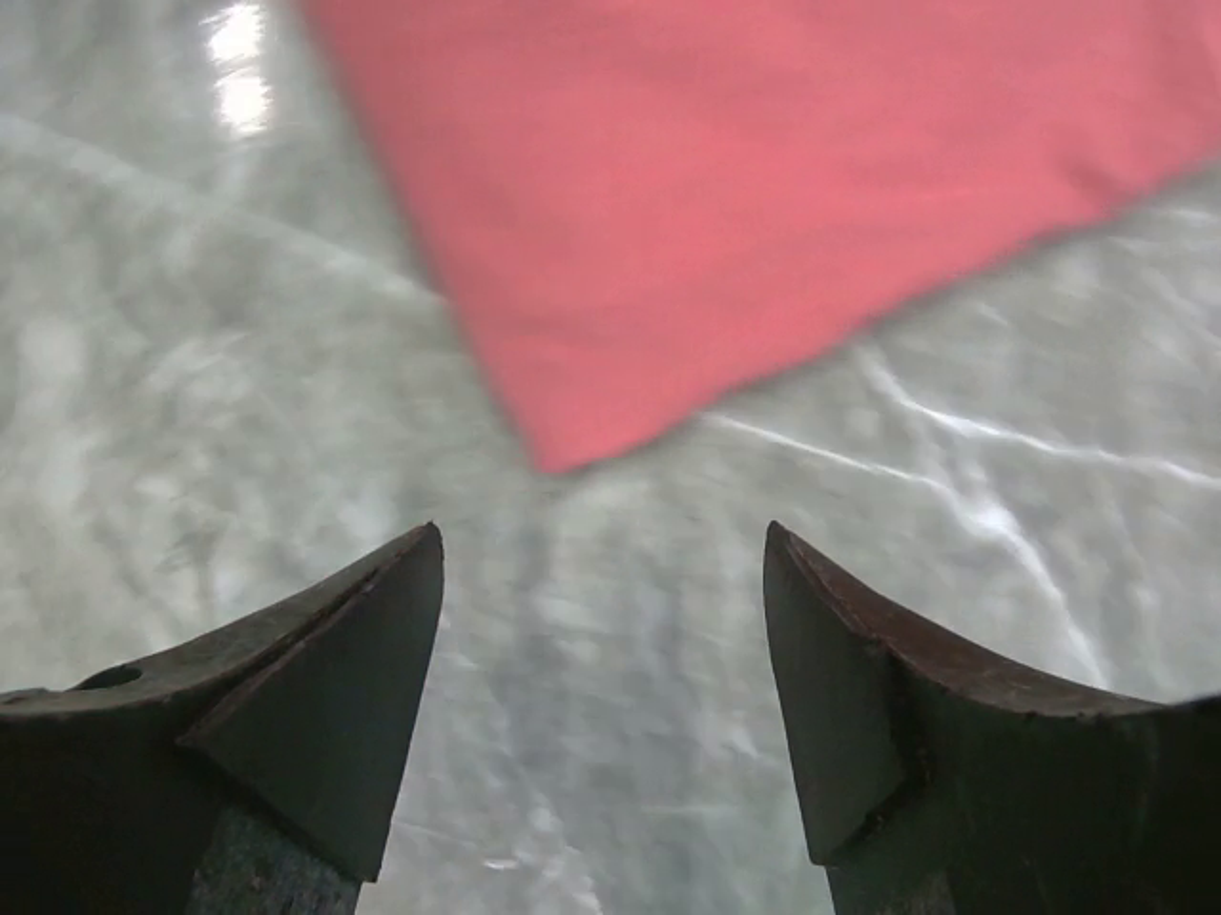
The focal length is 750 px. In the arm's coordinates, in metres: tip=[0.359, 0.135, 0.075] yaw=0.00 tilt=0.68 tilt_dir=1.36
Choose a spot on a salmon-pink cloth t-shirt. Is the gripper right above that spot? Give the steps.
Salmon-pink cloth t-shirt: pixel (662, 199)
Going straight down, the gripper lands at: (571, 473)
Gap right in the picture ≈ 0.024 m
Gap up in the picture ≈ 0.073 m
Picture right, in the arm's axes = (cos(yaw), sin(yaw)) = (cos(0.00), sin(0.00)) = (1.000, 0.000)
Picture up, in the arm's axes = (-sin(yaw), cos(yaw)) = (0.000, 1.000)
Move = gap right × picture right + gap up × picture up = 0.024 × (1.000, 0.000) + 0.073 × (0.000, 1.000) = (0.024, 0.073) m
Target = tip + move = (0.359, 0.135) + (0.024, 0.073) = (0.383, 0.208) m
Distance to move = √(0.024² + 0.073²) = 0.077 m
Lined up (within 0.02 m)? 0.077 ≥ 0.02, so no
